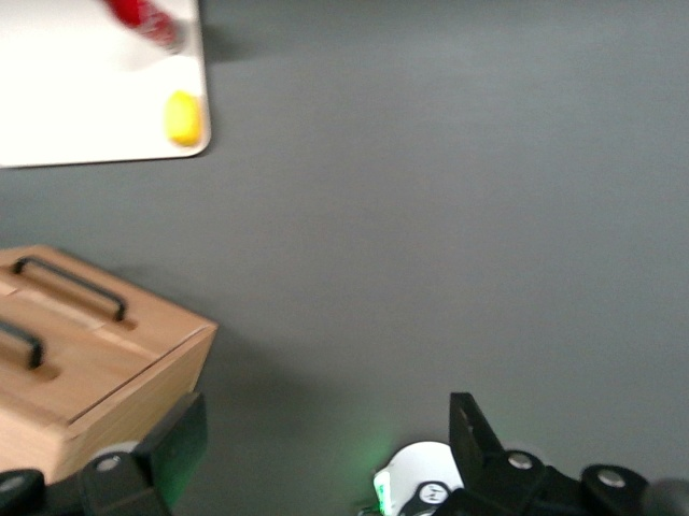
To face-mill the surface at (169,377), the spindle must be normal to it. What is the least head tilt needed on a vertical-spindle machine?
roughly 89 deg
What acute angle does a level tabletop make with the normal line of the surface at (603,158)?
roughly 90 deg
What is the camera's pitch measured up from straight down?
roughly 11 deg
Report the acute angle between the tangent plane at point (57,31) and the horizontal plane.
roughly 0 deg
